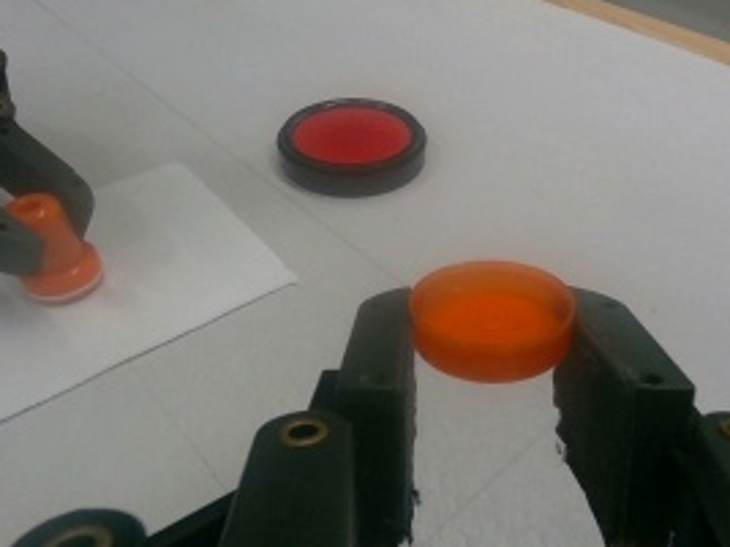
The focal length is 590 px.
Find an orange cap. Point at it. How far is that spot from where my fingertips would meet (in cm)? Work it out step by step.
Where the fingertips would meet: at (481, 338), depth ≈ 11.2 cm
Orange cap: at (69, 276), depth ≈ 20.5 cm
Ahead = object depth - fingertip depth = 20.5 - 11.2 = 9.3 cm
Right of the fingertips ≈ -13.6 cm
Down from the fingertips ≈ -1.6 cm
Total distance = √(ahead² + right² + down²) = √(9.3² + (-13.6)² + (-1.6)²) = 16.6 cm
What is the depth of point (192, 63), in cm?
35.0
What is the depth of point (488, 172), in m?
0.280
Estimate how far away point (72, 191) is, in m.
0.201
